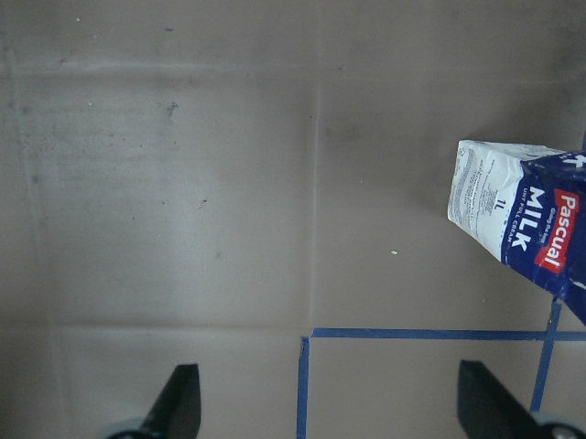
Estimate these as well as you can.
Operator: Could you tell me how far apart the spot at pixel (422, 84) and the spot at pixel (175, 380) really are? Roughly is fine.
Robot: approximately 31 cm
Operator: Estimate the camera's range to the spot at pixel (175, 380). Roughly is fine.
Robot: approximately 13 cm
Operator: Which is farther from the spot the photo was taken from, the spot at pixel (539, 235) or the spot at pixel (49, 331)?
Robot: the spot at pixel (49, 331)
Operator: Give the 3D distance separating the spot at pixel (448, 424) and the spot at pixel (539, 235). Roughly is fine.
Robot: approximately 28 cm
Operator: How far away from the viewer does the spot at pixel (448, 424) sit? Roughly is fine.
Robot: approximately 44 cm
